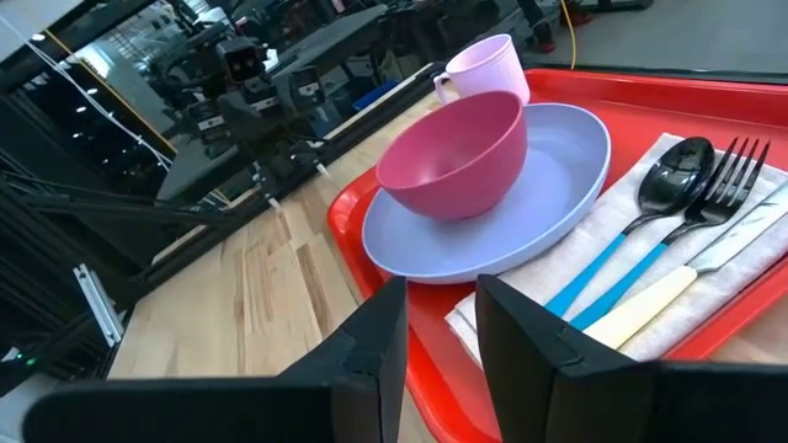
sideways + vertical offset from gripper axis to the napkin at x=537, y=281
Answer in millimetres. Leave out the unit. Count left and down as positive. (-93, 89)
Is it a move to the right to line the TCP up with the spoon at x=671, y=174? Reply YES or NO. YES
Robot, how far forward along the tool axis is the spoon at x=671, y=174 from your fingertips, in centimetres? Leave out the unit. 18.4
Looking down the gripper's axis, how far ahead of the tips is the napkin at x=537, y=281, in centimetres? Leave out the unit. 16.7
